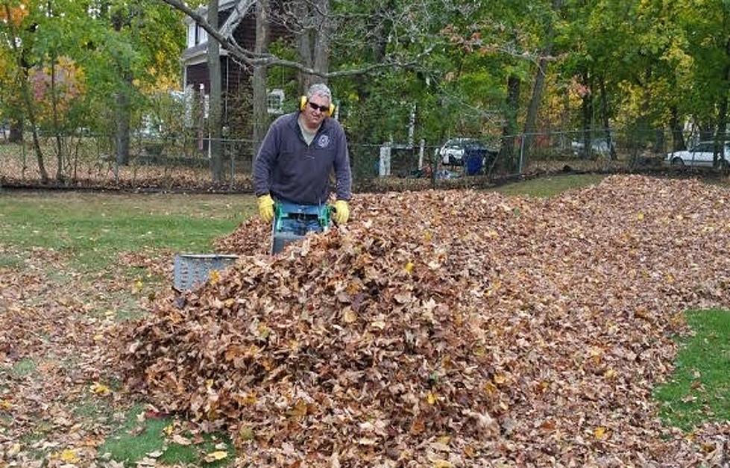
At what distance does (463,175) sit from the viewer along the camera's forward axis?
19.5m

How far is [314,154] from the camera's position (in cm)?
607

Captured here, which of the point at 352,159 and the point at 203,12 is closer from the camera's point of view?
the point at 352,159

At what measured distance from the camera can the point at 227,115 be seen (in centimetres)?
1800

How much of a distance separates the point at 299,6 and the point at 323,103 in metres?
10.8

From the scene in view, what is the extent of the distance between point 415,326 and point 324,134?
1.85 metres

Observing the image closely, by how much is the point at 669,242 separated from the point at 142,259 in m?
6.44

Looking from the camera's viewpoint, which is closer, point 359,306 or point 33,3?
point 359,306

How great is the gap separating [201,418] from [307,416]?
0.66 m

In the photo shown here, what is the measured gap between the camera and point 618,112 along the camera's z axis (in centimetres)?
2789

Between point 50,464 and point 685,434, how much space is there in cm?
370

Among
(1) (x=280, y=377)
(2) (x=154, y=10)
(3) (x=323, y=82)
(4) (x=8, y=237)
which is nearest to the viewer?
(1) (x=280, y=377)

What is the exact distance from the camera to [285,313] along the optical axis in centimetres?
501

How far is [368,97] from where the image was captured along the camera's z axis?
1789cm

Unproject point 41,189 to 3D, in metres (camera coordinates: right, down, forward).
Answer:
(-6.35, -0.88, 16.05)

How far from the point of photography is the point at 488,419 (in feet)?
15.0

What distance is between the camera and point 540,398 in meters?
5.18

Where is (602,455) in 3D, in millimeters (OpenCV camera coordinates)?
(1329, 1241, 4586)

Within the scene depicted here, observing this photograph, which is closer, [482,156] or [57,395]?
[57,395]

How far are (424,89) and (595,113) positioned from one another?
11.9 metres

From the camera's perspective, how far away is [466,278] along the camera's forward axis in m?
7.41

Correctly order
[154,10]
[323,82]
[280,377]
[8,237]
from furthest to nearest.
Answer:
[154,10] > [323,82] > [8,237] > [280,377]

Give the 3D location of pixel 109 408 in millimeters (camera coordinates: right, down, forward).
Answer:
(-1502, 1028, 4820)
